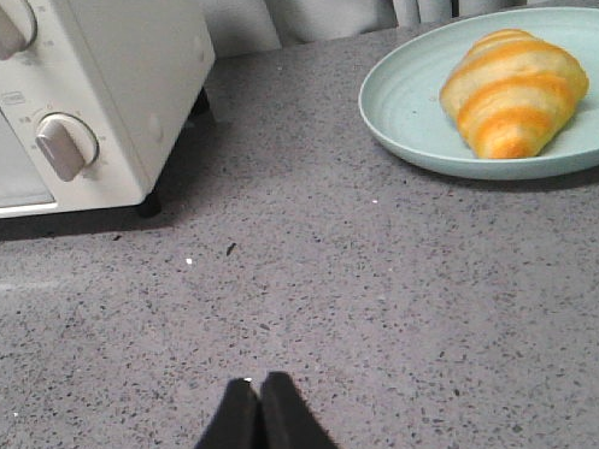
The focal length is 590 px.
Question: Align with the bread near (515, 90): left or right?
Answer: Right

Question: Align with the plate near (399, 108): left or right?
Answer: Right

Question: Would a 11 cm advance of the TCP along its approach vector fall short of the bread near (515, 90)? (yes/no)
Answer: Yes

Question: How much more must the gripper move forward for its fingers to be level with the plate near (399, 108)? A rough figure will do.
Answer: About 35 cm

